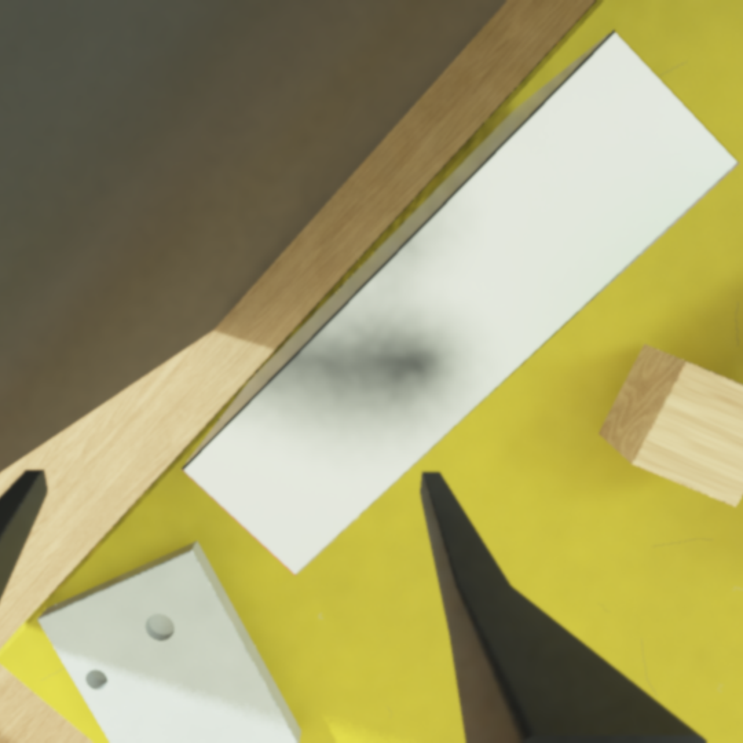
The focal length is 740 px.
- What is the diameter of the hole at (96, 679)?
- approx. 1.1 cm
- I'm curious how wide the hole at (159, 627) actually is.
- approx. 1.3 cm
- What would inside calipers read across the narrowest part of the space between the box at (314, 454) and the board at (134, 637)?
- approx. 7.1 cm
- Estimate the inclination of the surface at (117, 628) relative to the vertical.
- approx. 90 degrees
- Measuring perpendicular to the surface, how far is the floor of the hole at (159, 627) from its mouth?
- approx. 0.5 cm
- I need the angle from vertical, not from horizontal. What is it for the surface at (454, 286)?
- approx. 90 degrees
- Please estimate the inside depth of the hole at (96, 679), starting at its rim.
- approx. 0.7 cm
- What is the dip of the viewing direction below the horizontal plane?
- approx. 79 degrees
